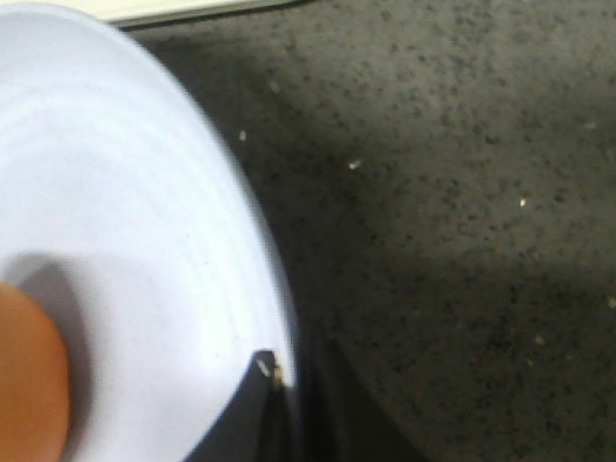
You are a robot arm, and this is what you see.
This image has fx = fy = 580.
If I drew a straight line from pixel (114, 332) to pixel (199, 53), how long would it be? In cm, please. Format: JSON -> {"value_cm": 10}
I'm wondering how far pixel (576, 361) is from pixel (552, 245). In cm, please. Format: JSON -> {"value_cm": 3}
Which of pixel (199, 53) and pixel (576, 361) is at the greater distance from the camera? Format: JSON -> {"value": "pixel (199, 53)"}
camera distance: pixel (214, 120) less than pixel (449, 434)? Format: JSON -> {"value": false}
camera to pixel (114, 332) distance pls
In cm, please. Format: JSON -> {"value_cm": 17}
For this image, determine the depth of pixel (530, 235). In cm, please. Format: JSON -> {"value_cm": 17}
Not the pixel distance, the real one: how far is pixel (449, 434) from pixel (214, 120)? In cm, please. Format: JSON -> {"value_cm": 13}
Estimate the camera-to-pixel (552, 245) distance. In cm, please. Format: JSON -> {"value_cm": 17}
